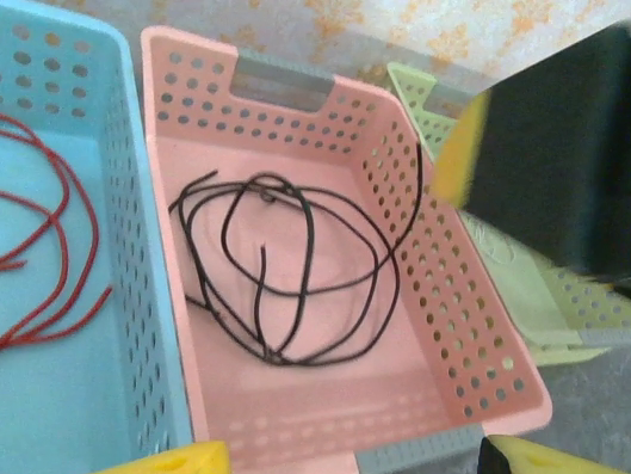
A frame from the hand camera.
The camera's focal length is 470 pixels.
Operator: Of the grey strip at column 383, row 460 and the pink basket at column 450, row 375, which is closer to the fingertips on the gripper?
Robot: the grey strip
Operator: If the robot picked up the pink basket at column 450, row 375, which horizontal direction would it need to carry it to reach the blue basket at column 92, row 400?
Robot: left
